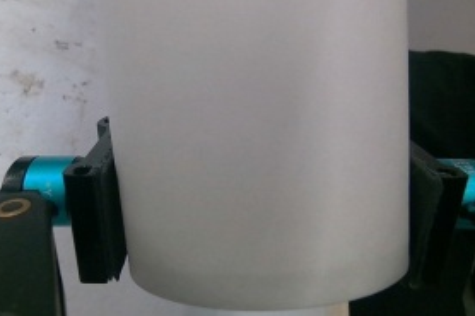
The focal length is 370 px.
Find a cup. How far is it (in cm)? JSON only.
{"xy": [253, 115], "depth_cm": 6.6}
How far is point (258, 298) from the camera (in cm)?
6.9
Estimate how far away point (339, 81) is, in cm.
6.7
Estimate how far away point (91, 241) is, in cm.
7.9
